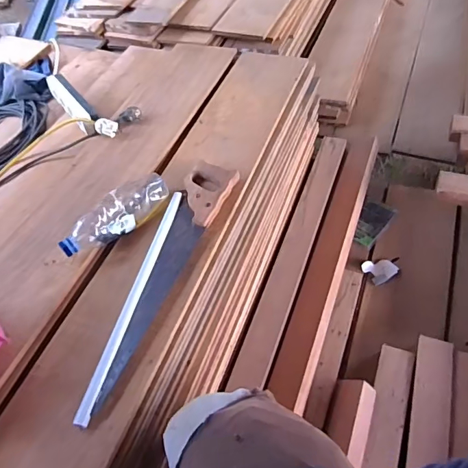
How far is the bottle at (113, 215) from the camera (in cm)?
81.2
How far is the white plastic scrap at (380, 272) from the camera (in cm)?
110.0
